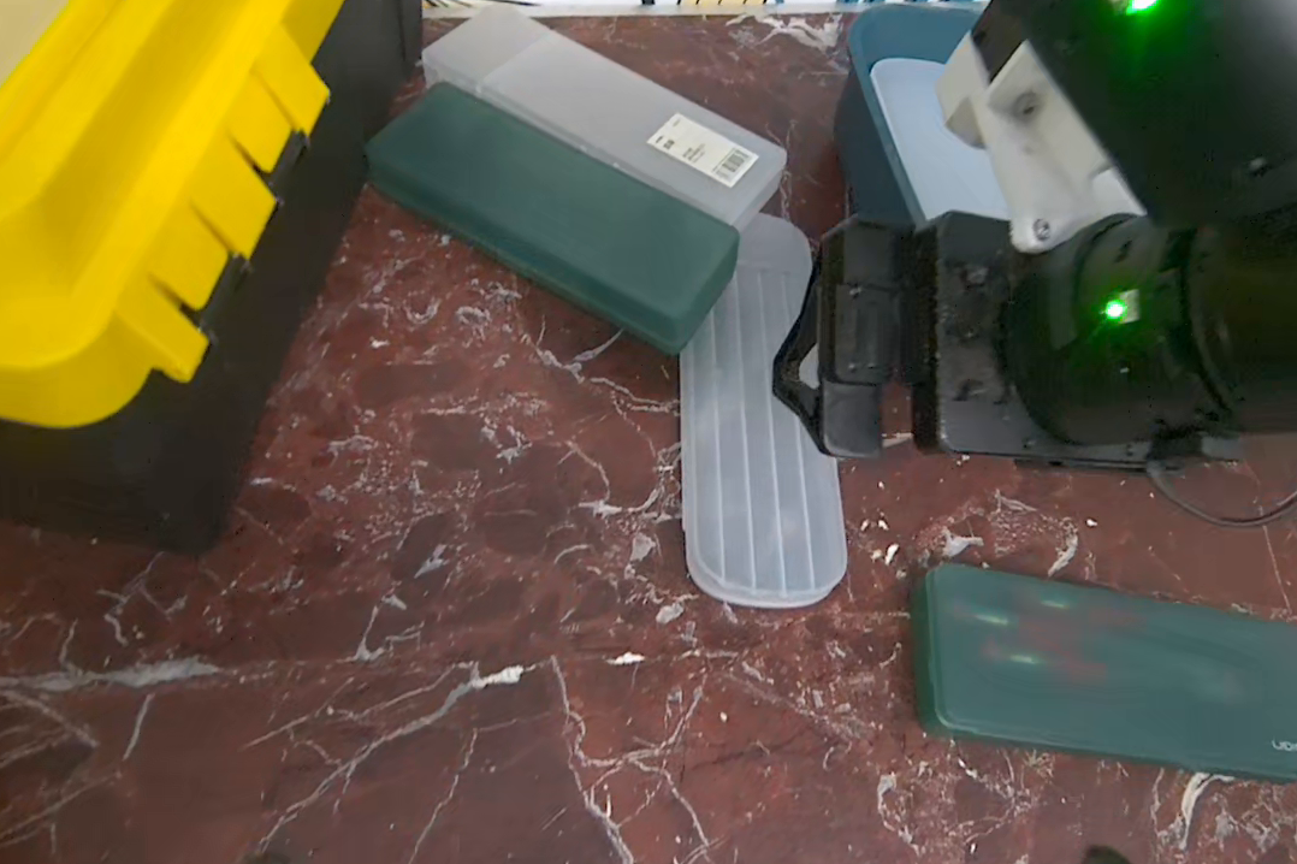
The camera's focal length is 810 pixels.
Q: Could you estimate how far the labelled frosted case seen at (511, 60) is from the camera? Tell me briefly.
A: Somewhere near 47.8 centimetres.
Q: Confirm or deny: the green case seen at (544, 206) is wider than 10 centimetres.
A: No.
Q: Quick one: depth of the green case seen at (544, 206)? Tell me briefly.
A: 41.9 centimetres, roughly.
